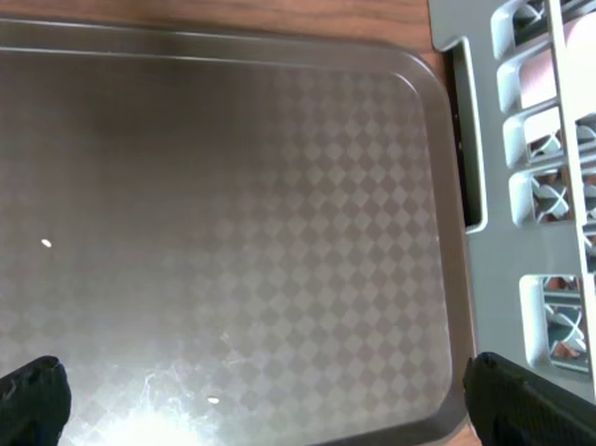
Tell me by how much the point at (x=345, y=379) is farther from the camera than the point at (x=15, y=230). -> 69 mm
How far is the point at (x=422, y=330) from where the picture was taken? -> 336 mm
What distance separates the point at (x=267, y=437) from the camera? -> 282 mm
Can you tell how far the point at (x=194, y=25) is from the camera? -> 294 mm
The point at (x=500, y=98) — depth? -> 325 mm
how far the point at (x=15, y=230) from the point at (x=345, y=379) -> 237 mm
